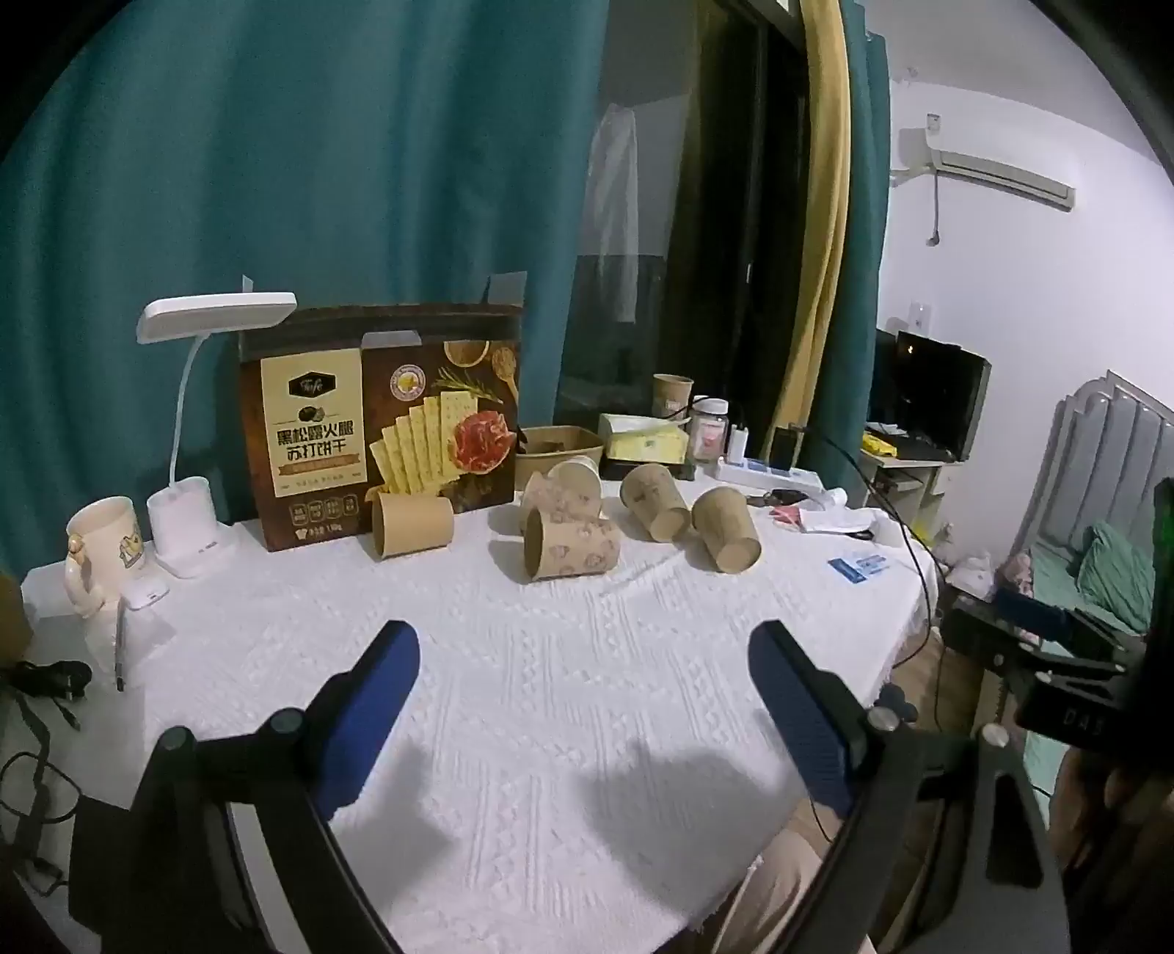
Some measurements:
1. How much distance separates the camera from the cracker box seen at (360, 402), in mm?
431
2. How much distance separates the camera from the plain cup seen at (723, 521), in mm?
487
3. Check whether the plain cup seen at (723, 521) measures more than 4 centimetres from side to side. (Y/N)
Y
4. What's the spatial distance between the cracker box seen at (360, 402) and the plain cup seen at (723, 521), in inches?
16.5
